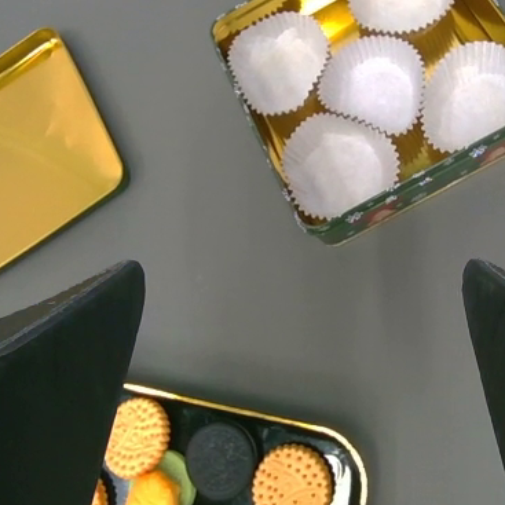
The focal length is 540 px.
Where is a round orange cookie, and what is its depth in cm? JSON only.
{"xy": [292, 480], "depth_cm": 31.1}
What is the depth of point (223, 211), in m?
0.381
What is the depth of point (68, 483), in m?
0.103
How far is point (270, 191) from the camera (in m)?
0.375
